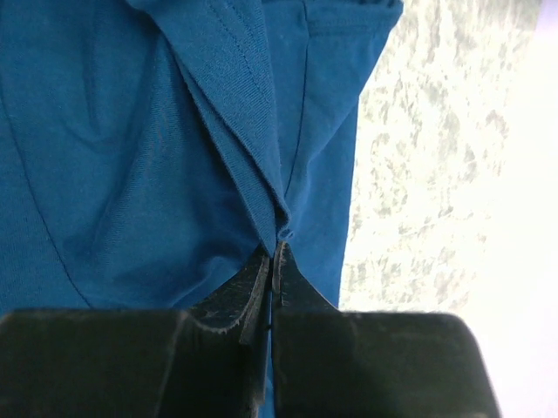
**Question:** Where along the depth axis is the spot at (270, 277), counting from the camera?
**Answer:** Its depth is about 10.7 cm.

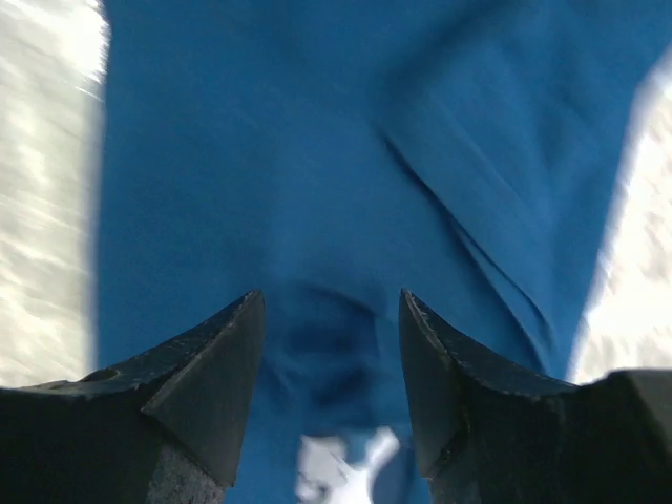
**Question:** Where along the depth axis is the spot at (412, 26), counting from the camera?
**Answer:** Its depth is about 15.6 cm.

